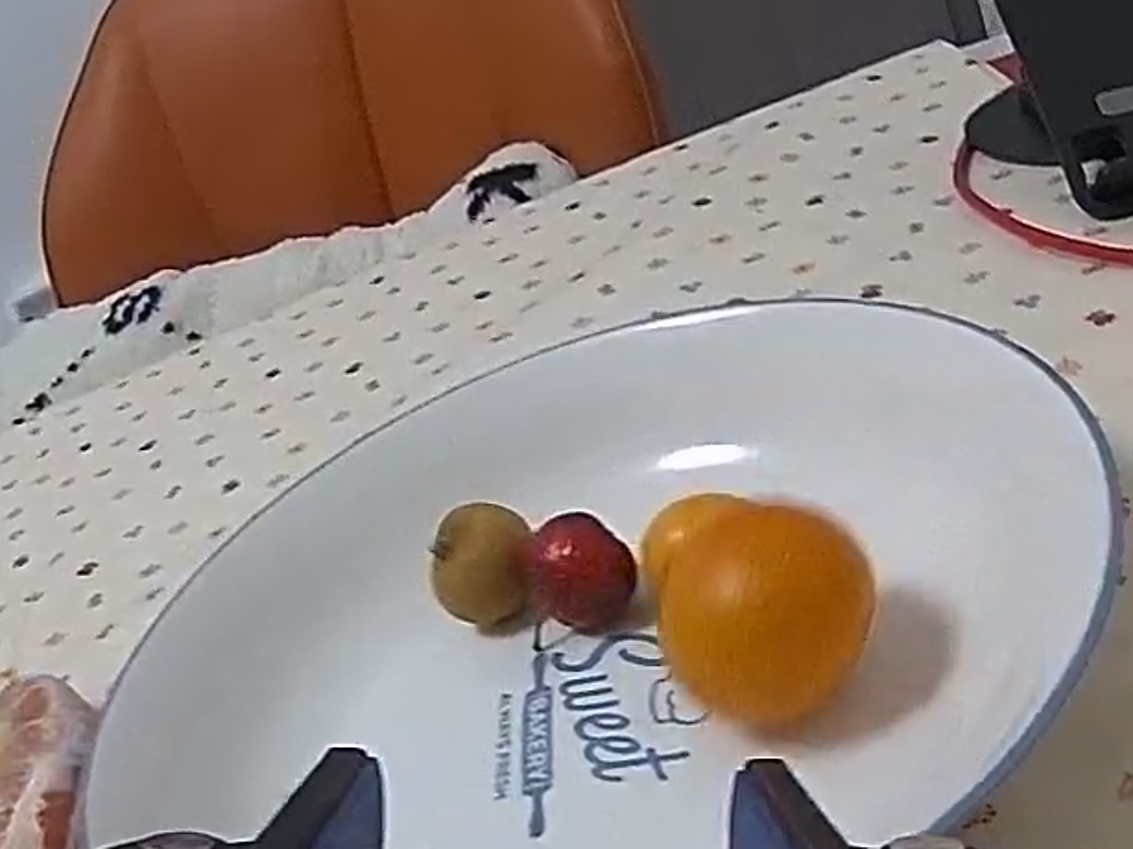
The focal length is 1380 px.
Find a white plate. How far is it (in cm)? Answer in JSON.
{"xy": [991, 419], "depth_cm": 26.4}
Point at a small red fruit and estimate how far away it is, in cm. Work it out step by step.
Location: (580, 571)
Edges: (575, 511), (591, 634)
Span in pixels = sqrt((591 - 575)^2 + (634 - 511)^2) = 124 px
True span ≈ 2.7 cm
Depth = focal length * true span / span in pixels = 1380 * 2.7 / 124 = 30.0 cm
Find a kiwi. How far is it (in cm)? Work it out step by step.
Location: (478, 562)
Edges: (481, 502), (481, 630)
Span in pixels = 630 - 502 = 128 px
True span ≈ 2.8 cm
Depth = focal length * true span / span in pixels = 1380 * 2.8 / 128 = 30.2 cm
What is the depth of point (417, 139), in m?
0.880
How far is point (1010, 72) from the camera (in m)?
0.524
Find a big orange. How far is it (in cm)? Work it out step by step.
Location: (764, 613)
Edges: (716, 711), (816, 511)
Span in pixels = sqrt((816 - 716)^2 + (711 - 511)^2) = 224 px
True span ≈ 4.0 cm
Depth = focal length * true span / span in pixels = 1380 * 4.0 / 224 = 24.6 cm
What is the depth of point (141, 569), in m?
0.426
